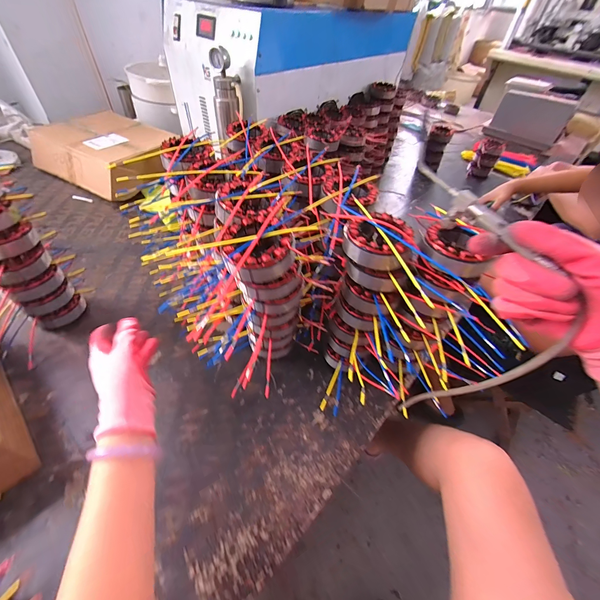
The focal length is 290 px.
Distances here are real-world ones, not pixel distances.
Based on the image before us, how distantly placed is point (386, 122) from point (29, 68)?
122.2 centimetres

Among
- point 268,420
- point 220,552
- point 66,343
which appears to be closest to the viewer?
point 220,552

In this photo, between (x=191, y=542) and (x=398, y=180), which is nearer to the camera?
(x=191, y=542)

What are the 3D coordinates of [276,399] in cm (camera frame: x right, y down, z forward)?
(-3.9, 16.6, 48.0)

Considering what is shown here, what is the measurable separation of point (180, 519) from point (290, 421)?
7.25 inches

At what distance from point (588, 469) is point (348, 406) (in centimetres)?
102.2

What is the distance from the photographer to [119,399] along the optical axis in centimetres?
30.6

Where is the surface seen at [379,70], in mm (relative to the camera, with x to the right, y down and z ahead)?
(275, -796, 1003)

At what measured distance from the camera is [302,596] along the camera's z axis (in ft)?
2.299

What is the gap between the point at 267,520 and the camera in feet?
1.216

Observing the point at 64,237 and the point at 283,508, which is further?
the point at 64,237

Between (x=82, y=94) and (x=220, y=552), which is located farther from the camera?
(x=82, y=94)

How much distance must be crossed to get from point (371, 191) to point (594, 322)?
31.3cm

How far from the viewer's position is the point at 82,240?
717 mm

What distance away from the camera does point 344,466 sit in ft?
1.373

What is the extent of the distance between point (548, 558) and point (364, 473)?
1.932 feet

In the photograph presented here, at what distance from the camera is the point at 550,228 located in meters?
0.216

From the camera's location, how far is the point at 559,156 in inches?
52.07

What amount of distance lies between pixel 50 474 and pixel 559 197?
1291 mm

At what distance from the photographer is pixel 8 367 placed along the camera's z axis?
483 millimetres

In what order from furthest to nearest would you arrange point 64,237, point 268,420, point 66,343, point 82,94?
point 82,94
point 64,237
point 66,343
point 268,420

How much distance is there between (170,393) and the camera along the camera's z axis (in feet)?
1.542

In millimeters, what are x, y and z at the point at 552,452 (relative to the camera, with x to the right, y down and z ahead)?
(840, 507, 963)
